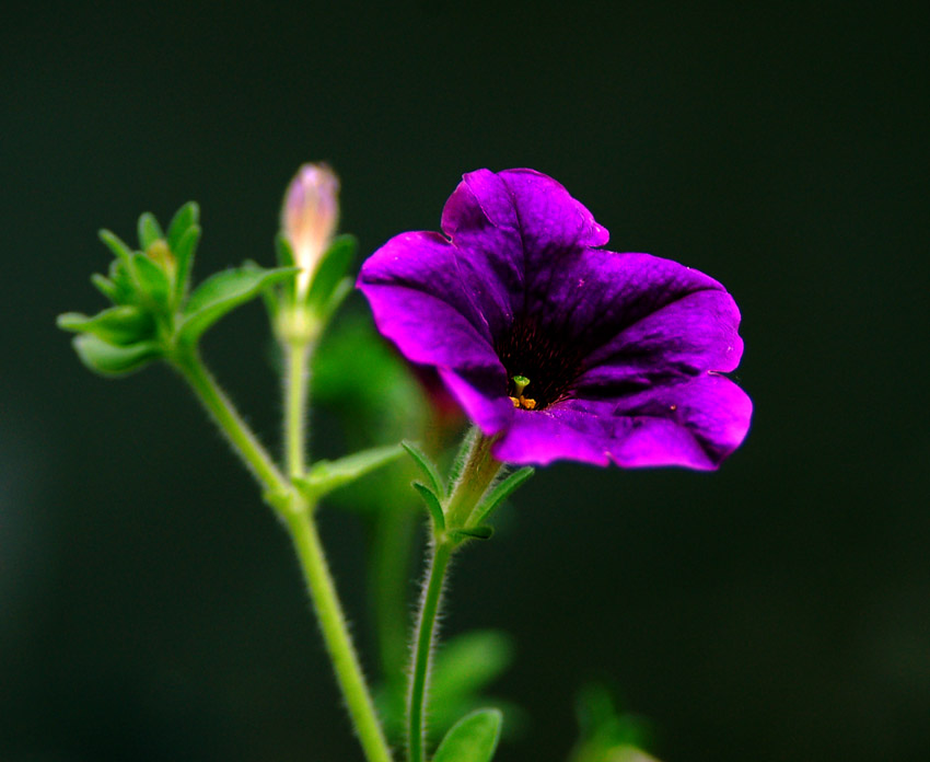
The physical length of the flower petal at (636, 428) comes to roughly 3 centimetres.
Comparing the petunia flower at (561, 330) with the flower bud at (310, 218) by longest dimension, the larger is the petunia flower.
The distance separating the fuzzy stem at (230, 422) and the petunia flower at (561, 330) is roughly 5 centimetres.
